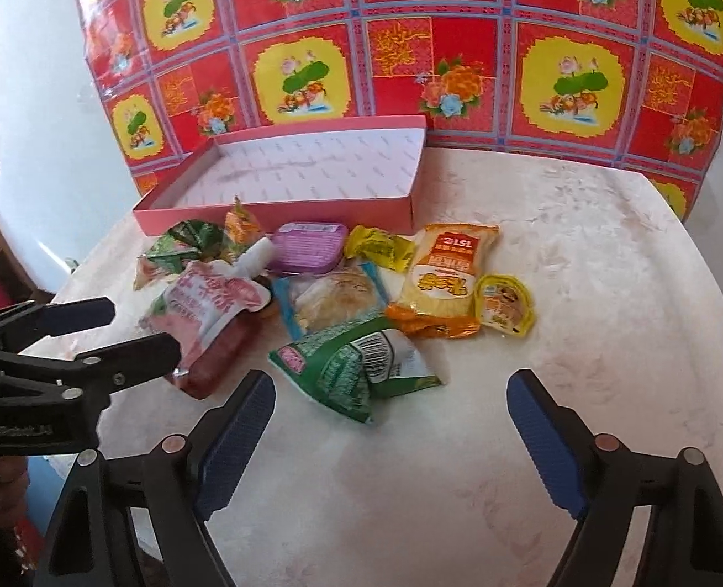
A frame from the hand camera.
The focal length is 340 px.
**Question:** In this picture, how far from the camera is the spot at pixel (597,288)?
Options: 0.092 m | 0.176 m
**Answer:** 0.176 m

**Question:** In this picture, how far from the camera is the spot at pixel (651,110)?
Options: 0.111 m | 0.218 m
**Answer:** 0.218 m

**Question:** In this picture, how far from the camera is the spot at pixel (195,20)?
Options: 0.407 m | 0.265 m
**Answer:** 0.265 m

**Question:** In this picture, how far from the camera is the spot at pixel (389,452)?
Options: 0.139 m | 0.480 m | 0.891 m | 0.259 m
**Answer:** 0.139 m

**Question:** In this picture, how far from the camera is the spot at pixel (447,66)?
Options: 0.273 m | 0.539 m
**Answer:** 0.273 m

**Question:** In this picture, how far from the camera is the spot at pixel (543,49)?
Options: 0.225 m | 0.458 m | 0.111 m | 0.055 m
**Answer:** 0.225 m

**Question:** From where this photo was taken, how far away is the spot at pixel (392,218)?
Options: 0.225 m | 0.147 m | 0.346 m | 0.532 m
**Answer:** 0.225 m

